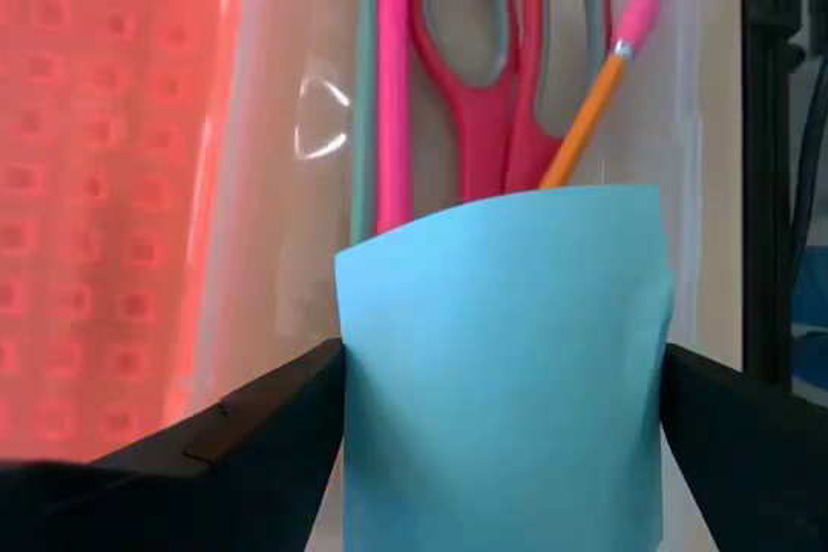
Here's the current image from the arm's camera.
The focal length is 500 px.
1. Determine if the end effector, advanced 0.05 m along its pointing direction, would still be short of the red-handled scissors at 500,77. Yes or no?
Yes
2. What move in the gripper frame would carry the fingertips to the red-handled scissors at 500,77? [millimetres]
The gripper should go 1 mm right, 63 mm up and 83 mm forward.
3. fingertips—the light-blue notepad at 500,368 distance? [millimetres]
Looks like 27 mm.
